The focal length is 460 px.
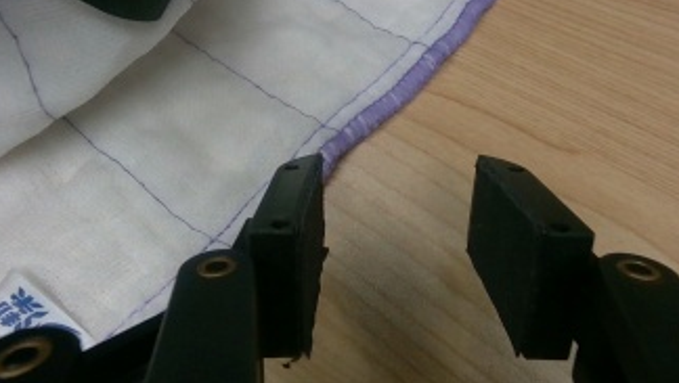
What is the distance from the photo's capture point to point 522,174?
0.084m

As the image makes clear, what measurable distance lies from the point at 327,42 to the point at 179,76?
50 mm

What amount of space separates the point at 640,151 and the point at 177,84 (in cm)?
14.3

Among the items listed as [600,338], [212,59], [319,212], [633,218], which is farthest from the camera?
[212,59]

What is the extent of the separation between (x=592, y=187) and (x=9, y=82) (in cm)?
16.4

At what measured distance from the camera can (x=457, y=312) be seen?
112 mm

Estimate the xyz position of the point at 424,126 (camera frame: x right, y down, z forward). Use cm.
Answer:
(2.6, -2.0, 13.8)

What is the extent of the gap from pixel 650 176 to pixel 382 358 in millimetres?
92

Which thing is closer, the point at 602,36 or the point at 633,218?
the point at 633,218

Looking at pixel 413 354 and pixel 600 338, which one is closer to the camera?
pixel 600 338

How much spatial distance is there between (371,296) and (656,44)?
5.21 inches

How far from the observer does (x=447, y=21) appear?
0.511 ft

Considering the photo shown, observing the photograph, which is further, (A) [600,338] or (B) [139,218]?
(B) [139,218]

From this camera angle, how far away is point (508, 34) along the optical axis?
155 mm

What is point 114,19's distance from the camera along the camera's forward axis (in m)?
0.123

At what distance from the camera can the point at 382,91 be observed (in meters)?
0.142

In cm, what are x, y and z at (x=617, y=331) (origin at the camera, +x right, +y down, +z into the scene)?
(3.5, 1.8, 5.6)

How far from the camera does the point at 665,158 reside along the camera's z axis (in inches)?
5.12

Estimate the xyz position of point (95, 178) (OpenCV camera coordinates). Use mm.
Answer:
(-69, -4, 131)

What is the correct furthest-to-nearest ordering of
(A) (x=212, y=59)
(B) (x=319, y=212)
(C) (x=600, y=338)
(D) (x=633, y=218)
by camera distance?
(A) (x=212, y=59) > (D) (x=633, y=218) > (B) (x=319, y=212) > (C) (x=600, y=338)

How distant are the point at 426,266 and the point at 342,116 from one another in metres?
0.052

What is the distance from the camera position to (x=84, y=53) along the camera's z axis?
0.413 ft

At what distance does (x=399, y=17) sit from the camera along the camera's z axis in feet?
0.517
